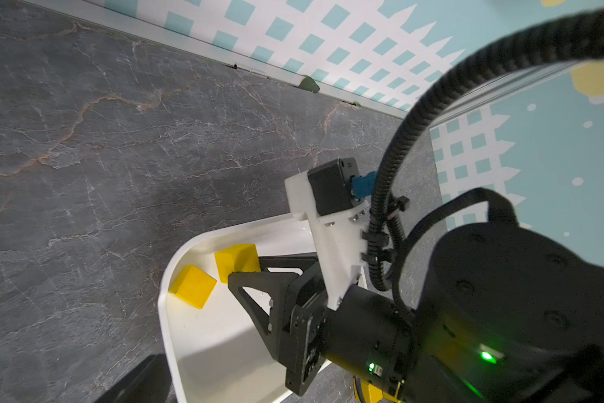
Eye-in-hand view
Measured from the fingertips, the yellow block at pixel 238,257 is 15.7 cm away.
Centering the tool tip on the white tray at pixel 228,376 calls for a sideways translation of 6.6 cm left.
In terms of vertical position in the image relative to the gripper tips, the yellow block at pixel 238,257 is further up.
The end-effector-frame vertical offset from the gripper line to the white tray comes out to 17.8 cm down.
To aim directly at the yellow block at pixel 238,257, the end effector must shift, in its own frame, down.
